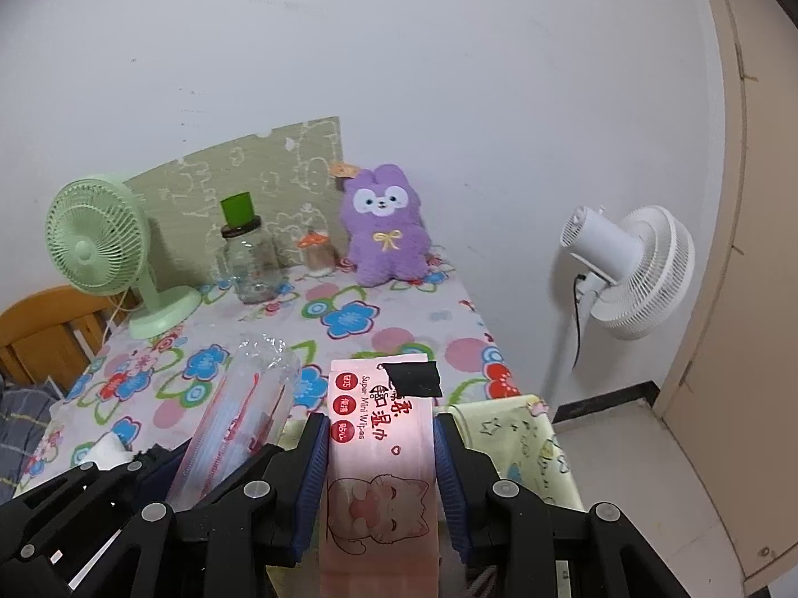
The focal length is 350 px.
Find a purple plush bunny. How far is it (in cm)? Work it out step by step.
Pixel: (381, 209)
Opposite edges: (348, 231), (420, 218)
Apparent size = √((420 - 348)² + (231 - 218)²) = 73 px
Real size ≈ 12.3 cm
Distance from the camera = focal length × real size / apparent size = 350 × 12.3 / 73 = 59.0 cm
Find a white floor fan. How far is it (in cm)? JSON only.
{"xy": [640, 262], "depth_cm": 50.5}
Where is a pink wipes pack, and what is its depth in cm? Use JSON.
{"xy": [378, 502], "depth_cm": 10.7}
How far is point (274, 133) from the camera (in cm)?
54.0
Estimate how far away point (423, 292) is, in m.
0.533
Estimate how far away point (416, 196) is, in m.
0.573
